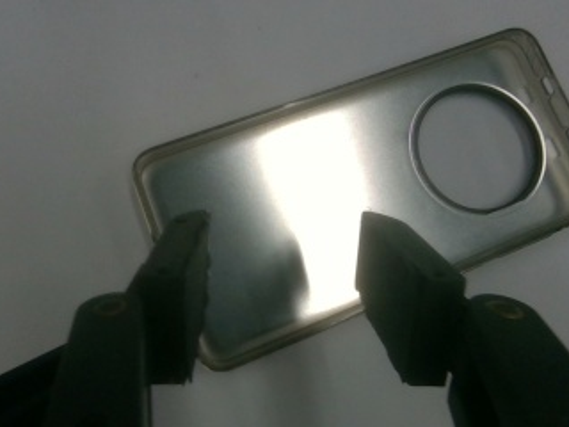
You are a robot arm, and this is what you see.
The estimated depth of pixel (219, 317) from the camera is 136 mm.
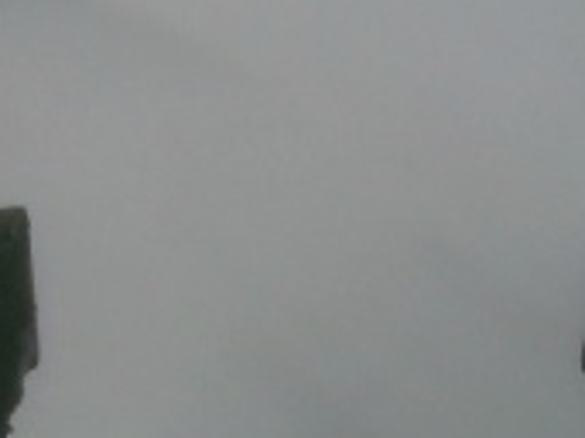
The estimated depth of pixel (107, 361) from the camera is 220 mm.
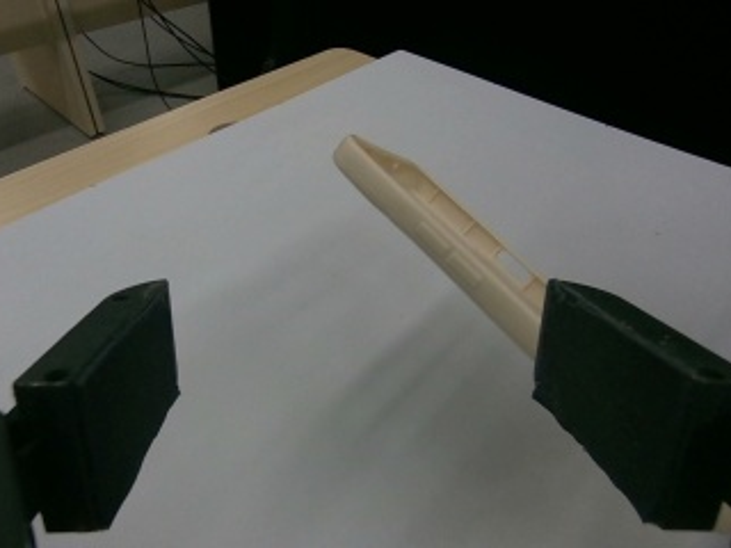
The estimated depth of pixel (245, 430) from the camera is 245 mm.
